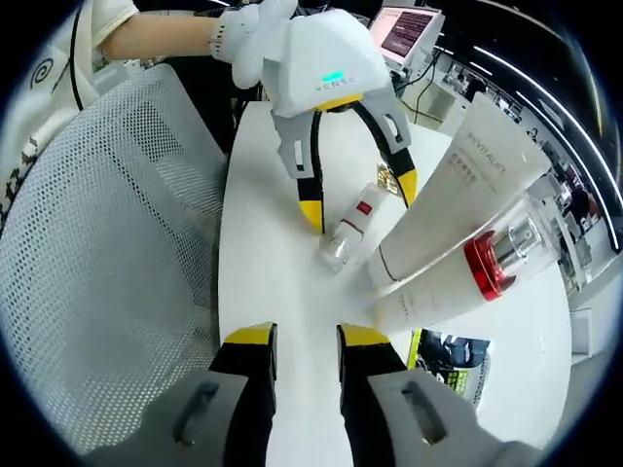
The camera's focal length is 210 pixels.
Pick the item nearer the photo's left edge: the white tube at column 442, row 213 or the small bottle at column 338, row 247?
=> the small bottle
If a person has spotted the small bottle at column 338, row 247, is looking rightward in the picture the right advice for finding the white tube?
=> yes
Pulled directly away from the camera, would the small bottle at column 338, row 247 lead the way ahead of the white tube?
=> yes
